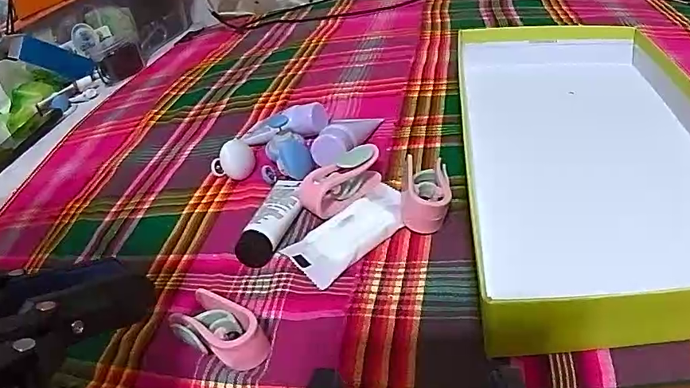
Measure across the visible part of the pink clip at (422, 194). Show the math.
Physical size ~ 2.4 cm
Edge pixels: (403, 192), (451, 198)
Size in pixels = sqrt((451 - 403)**2 + (198 - 192)**2) = 48 px
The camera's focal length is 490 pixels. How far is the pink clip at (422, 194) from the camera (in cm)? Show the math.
Distance = focal length * physical size / size in pixels = 490 * 2.4 / 48 = 24.5 cm
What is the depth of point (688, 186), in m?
0.242
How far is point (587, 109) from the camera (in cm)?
31.0
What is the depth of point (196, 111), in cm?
40.5
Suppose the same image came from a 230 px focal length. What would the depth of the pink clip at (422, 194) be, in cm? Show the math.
Distance = focal length * physical size / size in pixels = 230 * 2.4 / 48 = 11.5 cm
